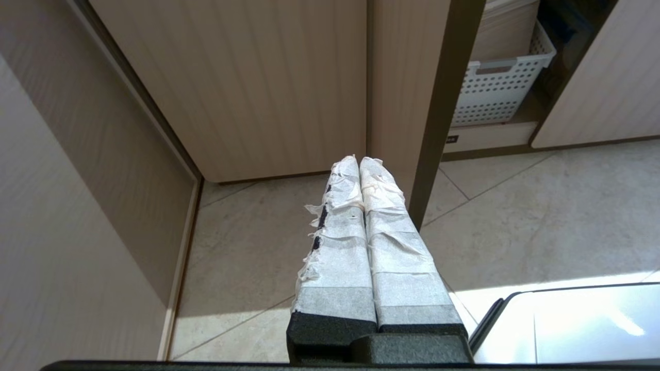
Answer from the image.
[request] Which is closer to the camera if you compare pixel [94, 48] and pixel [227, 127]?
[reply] pixel [94, 48]
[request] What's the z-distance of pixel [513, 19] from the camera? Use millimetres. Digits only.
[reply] 691
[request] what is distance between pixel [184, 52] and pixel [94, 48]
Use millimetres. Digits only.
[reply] 151
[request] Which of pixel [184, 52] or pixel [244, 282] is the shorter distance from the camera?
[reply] pixel [184, 52]
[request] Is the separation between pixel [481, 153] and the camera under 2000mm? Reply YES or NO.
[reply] YES
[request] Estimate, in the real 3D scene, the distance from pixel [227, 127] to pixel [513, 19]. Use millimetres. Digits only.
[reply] 644
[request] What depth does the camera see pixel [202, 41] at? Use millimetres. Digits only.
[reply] 559
